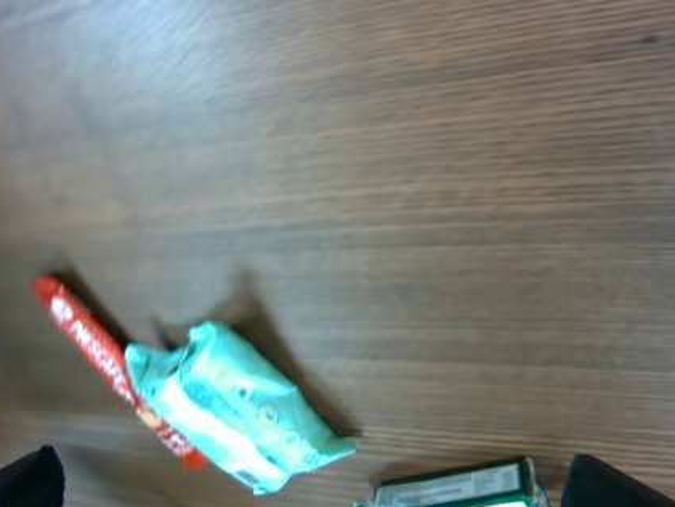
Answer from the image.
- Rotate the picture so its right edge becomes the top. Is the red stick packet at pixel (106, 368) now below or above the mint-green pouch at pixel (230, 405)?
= below
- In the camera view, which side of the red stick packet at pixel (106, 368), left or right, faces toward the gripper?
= right
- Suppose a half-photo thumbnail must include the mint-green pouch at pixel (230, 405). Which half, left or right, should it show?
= left
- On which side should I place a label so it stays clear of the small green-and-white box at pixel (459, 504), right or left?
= left
